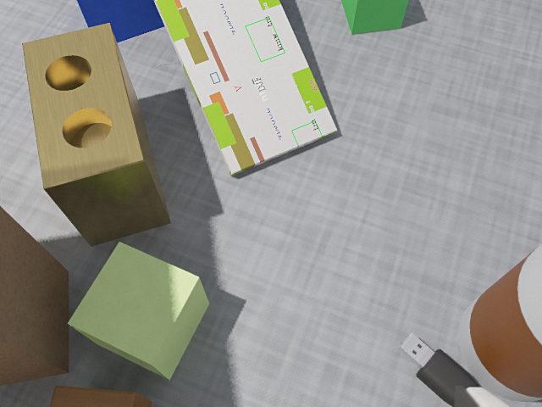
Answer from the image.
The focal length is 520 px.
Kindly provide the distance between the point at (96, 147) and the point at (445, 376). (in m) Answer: 0.166 m
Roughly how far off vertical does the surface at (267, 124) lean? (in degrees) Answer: 67 degrees
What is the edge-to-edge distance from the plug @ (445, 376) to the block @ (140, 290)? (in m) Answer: 0.084 m
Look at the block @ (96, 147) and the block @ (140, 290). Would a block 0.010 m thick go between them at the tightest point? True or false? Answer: True
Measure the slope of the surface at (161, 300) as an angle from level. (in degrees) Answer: 0 degrees
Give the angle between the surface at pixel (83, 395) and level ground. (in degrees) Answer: 0 degrees
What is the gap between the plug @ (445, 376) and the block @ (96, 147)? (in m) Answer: 0.119 m
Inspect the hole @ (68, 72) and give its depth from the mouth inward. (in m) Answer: 0.018 m
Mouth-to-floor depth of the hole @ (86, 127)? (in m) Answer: 0.010 m
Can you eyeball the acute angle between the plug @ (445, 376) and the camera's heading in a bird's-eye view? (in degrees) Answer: 45 degrees
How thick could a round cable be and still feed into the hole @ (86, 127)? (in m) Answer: 0.019 m
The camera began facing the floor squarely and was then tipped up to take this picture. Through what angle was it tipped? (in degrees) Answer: 27 degrees
